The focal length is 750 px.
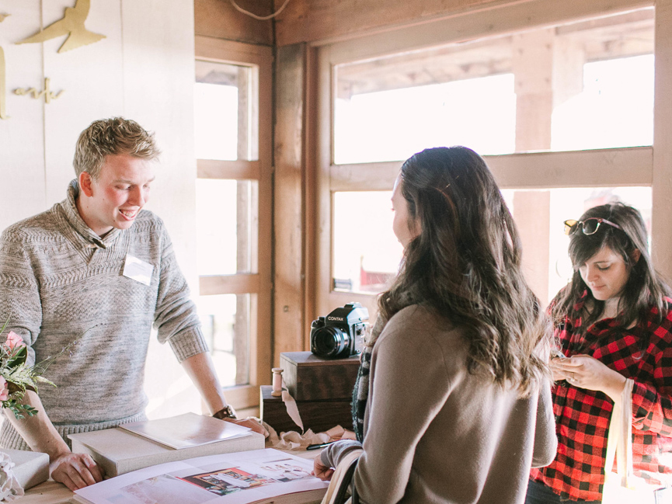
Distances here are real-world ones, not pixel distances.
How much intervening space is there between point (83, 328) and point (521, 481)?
1.23m

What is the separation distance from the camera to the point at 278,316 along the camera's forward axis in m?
3.80

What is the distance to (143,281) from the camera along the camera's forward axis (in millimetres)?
2178

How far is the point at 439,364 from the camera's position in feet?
4.00

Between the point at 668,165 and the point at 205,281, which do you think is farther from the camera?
the point at 205,281

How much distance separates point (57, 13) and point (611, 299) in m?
2.25

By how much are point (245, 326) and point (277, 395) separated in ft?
6.01

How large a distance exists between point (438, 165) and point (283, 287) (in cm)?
248

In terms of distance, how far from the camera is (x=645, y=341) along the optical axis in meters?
2.10

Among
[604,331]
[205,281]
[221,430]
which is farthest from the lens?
[205,281]

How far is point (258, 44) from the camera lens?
3.69 metres

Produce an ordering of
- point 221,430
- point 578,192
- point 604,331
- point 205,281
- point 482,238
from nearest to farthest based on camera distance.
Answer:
point 482,238 < point 221,430 < point 604,331 < point 578,192 < point 205,281

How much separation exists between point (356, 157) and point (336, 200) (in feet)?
0.78

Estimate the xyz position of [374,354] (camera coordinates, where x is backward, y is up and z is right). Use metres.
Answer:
(-1.32, -0.18, 0.07)

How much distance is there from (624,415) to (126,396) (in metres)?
1.35

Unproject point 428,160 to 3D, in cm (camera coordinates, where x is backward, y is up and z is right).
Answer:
(-137, 17, 17)

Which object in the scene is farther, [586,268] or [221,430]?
[586,268]

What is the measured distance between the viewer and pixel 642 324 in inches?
83.1

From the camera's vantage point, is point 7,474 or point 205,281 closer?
point 7,474

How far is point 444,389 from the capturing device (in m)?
1.22

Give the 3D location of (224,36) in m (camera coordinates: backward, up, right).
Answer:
(-3.55, 1.04, -0.54)

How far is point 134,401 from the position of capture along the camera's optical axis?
7.08 ft

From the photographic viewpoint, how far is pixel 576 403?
215 cm
